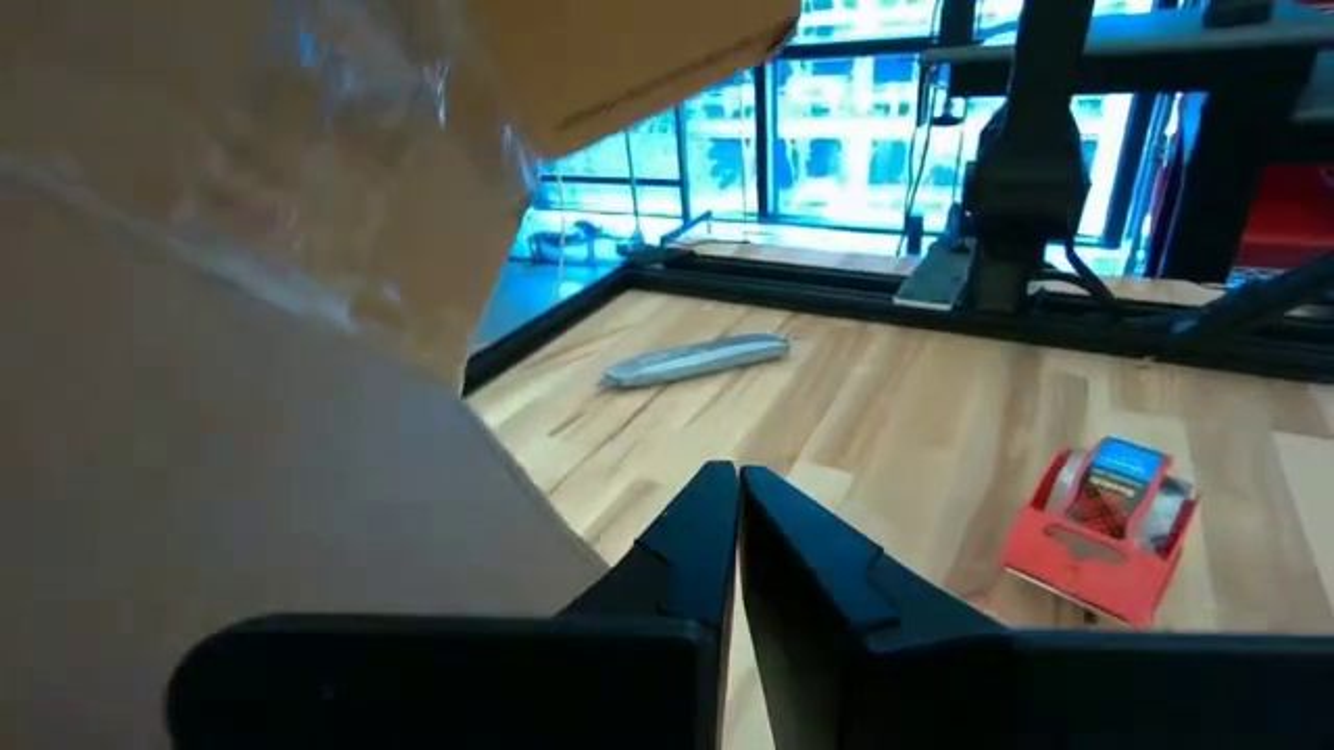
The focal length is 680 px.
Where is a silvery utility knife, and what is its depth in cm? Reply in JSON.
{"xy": [693, 361], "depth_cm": 54.8}
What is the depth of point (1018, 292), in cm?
55.1
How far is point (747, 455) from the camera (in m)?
0.445
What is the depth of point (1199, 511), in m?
0.360
